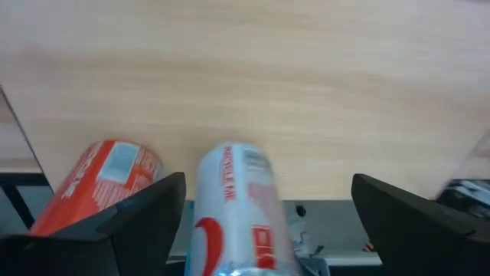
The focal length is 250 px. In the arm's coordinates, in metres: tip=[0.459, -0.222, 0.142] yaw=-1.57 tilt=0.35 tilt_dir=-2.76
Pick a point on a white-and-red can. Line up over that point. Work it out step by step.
White-and-red can: at (238, 211)
Spot straight below the gripper: (244, 87)
Gap right in the image ≈ -0.014 m
Gap up in the image ≈ -0.045 m
Image right, in the arm's axes = (cos(yaw), sin(yaw)) = (cos(-1.57), sin(-1.57)) = (0.001, -1.000)
Image up, in the arm's axes = (-sin(yaw), cos(yaw)) = (1.000, 0.001)
Move = gap right × image right + gap up × image up = -0.014 × (0.001, -1.000) + (-0.045) × (1.000, 0.001) = (-0.045, 0.014) m
Goal = tip + move = (0.459, -0.222) + (-0.045, 0.014) = (0.414, -0.208) m
Length of the move = √((-0.045)² + 0.014²) = 0.047 m
Already lined up (within 0.02 m)? 0.047 ≥ 0.02, so no
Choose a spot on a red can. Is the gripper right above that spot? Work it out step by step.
Red can: at (99, 184)
Spot straight below the gripper: (244, 87)
Gap right in the image ≈ -0.098 m
Gap up in the image ≈ -0.033 m
Image right, in the arm's axes = (cos(yaw), sin(yaw)) = (cos(-1.57), sin(-1.57)) = (0.001, -1.000)
Image up, in the arm's axes = (-sin(yaw), cos(yaw)) = (1.000, 0.001)
Move = gap right × image right + gap up × image up = -0.098 × (0.001, -1.000) + (-0.033) × (1.000, 0.001) = (-0.033, 0.098) m
Goal = tip + move = (0.459, -0.222) + (-0.033, 0.098) = (0.426, -0.124) m
Length of the move = √((-0.033)² + 0.098²) = 0.103 m
Lined up (within 0.02 m)? 0.103 ≥ 0.02, so no
